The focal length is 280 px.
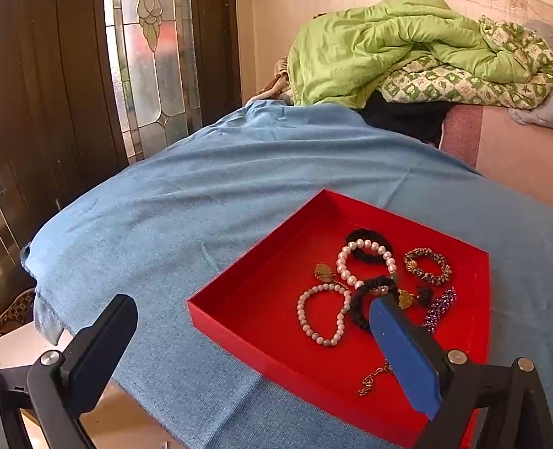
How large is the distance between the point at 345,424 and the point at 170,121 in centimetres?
105.6

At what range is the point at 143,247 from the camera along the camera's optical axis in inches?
12.18

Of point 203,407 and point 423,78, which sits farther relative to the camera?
point 423,78

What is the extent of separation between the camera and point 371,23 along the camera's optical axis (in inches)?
25.20

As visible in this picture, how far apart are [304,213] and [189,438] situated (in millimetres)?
266

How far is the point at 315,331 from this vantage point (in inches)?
8.95

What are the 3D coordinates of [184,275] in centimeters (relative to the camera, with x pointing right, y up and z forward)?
(-9.6, -5.4, 27.9)

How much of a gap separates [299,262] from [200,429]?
191 mm

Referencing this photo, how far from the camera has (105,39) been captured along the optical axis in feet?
1.945

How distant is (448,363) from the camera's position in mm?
66

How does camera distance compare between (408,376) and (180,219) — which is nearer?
(408,376)

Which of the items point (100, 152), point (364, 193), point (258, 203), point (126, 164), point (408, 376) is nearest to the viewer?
point (408, 376)

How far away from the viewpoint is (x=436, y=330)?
0.733 ft

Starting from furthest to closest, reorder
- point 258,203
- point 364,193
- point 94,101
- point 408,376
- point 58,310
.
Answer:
point 94,101, point 364,193, point 258,203, point 58,310, point 408,376

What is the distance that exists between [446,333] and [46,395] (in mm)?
289

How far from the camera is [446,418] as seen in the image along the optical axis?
0.149 ft

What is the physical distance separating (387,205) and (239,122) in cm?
47.1

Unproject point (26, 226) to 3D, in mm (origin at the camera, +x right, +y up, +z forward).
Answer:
(-743, -14, 593)

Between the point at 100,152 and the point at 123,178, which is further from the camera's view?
the point at 100,152

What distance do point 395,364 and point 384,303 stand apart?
0.026 metres

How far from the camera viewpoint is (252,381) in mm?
193

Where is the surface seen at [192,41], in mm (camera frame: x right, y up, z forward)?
(-307, 696, 871)

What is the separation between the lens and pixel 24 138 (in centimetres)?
51.4
